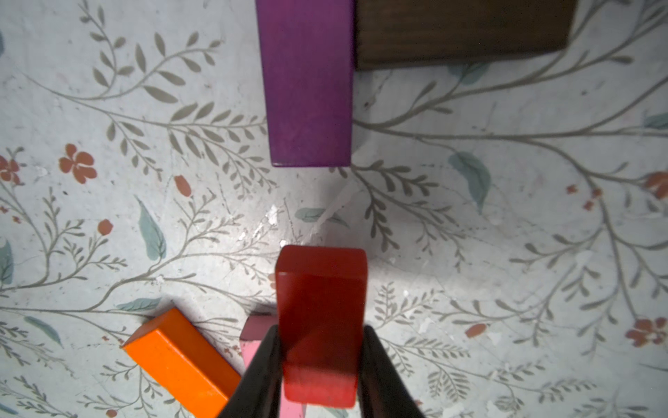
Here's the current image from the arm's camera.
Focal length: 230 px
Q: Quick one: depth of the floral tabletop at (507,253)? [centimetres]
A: 10.5 centimetres from the camera.
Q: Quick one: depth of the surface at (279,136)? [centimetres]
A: 8.0 centimetres from the camera.
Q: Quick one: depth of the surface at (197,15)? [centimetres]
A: 8.2 centimetres from the camera.
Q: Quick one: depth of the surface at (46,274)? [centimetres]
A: 12.7 centimetres from the camera.
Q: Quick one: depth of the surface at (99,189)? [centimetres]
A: 10.7 centimetres from the camera.
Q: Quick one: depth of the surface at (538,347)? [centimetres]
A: 12.1 centimetres from the camera.
